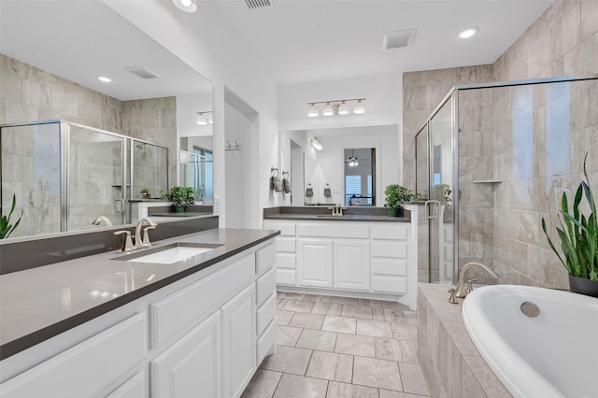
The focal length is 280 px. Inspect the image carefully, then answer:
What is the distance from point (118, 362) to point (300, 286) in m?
2.53

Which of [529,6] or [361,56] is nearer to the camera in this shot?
[529,6]

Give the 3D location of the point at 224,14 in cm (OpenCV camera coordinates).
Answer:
(-60, -149, 228)

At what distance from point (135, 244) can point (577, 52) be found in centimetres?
309

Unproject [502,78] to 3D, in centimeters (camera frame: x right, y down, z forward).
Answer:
(212, -126, 294)

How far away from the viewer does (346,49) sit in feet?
9.34

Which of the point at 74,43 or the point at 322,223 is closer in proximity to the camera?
the point at 74,43

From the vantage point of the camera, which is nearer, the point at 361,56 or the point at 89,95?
the point at 89,95

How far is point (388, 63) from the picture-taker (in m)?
3.12

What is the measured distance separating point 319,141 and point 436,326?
8.62 feet

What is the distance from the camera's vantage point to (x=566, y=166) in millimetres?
2105

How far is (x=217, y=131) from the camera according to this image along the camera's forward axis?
2.19 meters

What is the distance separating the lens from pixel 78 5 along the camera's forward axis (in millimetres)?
1172

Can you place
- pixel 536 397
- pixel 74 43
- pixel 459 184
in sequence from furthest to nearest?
pixel 459 184
pixel 74 43
pixel 536 397

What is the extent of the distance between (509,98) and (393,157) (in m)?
1.21

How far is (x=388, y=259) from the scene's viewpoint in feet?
9.50

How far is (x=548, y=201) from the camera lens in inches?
88.6

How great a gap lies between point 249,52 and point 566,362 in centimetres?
315

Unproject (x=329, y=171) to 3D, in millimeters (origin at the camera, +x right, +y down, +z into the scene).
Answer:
(382, -347, 3551)

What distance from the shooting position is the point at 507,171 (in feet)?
9.09

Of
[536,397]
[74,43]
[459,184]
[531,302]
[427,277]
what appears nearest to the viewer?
[536,397]

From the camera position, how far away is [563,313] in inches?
53.9

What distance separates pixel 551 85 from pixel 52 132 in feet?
10.1
